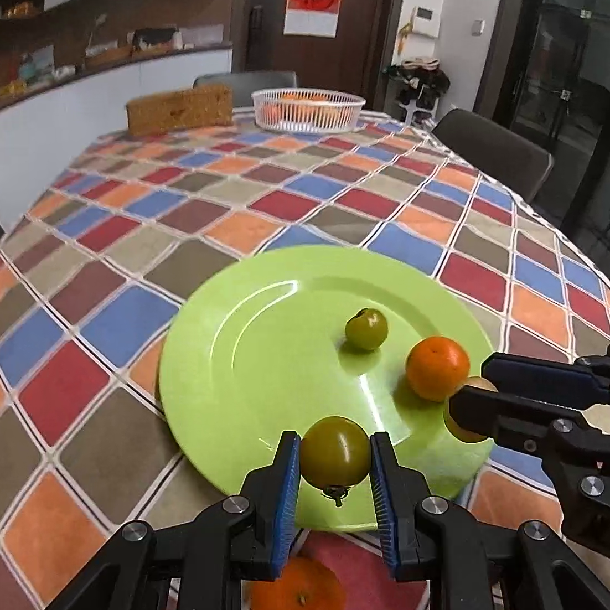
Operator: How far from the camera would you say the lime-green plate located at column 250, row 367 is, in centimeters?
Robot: Roughly 20.9 centimeters.
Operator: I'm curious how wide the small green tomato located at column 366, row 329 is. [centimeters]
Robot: Approximately 2.6 centimeters.
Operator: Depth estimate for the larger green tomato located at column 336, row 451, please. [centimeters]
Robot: The depth is 10.7 centimeters.
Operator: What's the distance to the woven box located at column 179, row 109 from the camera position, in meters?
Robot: I'd estimate 0.562 meters.
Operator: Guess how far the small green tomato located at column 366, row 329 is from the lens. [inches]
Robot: I'd estimate 8.4 inches.
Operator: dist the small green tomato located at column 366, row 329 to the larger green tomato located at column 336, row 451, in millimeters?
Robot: About 119 millimeters.
